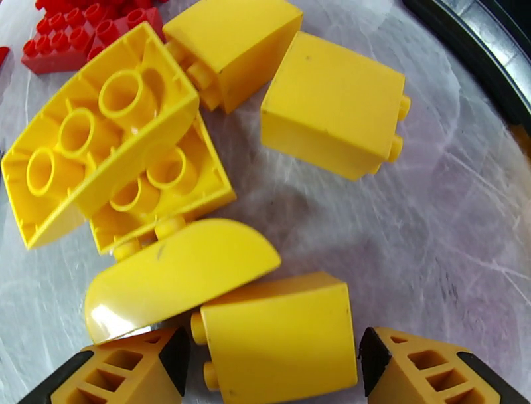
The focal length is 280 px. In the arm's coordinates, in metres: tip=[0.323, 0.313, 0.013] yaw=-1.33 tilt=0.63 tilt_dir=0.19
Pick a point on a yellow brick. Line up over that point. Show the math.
Yellow brick: pixel (279, 342)
Going straight down, the gripper lands at: (278, 343)
Error right in the picture ≈ -0.002 m
Error up in the picture ≈ 0.010 m
Picture right, in the arm's axes = (cos(yaw), sin(yaw)) = (cos(-1.33), sin(-1.33)) = (0.238, -0.971)
Picture up, in the arm's axes = (-sin(yaw), cos(yaw)) = (0.971, 0.238)
Move = error right · picture right + error up · picture up = -0.002 · (0.238, -0.971) + 0.010 · (0.971, 0.238) = (0.009, 0.004) m
Target = tip + move = (0.323, 0.313) + (0.009, 0.004) = (0.332, 0.317) m
Distance to move = √(0.009² + 0.004²) = 0.010 m
Already lined up (within 0.02 m)? 0.010 < 0.02, so yes
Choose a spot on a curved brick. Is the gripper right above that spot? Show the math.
Curved brick: pixel (178, 272)
Going straight down, the gripper lands at: (278, 343)
Error right in the picture ≈ -0.026 m
Error up in the picture ≈ 0.028 m
Picture right, in the arm's axes = (cos(yaw), sin(yaw)) = (cos(-1.33), sin(-1.33)) = (0.238, -0.971)
Picture up, in the arm's axes = (-sin(yaw), cos(yaw)) = (0.971, 0.238)
Move = error right · picture right + error up · picture up = -0.026 · (0.238, -0.971) + 0.028 · (0.971, 0.238) = (0.021, 0.032) m
Target = tip + move = (0.323, 0.313) + (0.021, 0.032) = (0.344, 0.345) m
Distance to move = √(0.021² + 0.032²) = 0.038 m
Lined up (within 0.02 m)? 0.038 ≥ 0.02, so no
